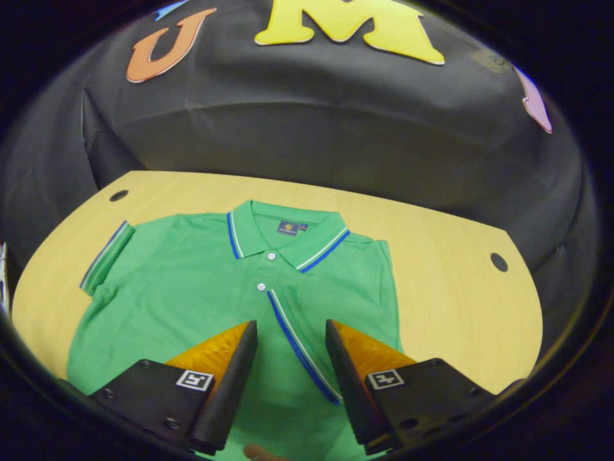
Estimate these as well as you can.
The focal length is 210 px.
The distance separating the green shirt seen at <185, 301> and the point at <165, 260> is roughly 82 millimetres.
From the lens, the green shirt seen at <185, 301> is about 174 millimetres away.
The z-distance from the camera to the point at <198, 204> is 327 millimetres.
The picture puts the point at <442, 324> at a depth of 182 millimetres.
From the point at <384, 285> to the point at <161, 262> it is 280 millimetres.
